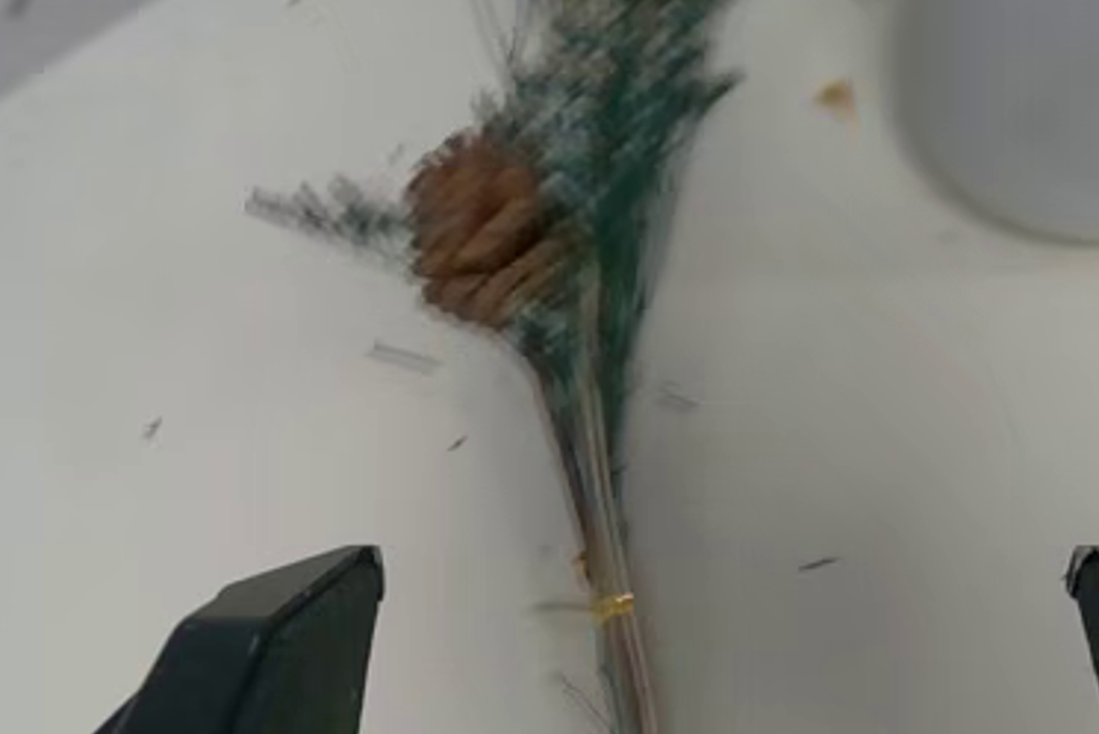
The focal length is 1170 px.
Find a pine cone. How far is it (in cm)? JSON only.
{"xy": [487, 240], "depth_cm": 21.5}
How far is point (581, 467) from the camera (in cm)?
21.9
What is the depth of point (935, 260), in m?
0.231
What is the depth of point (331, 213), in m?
0.267
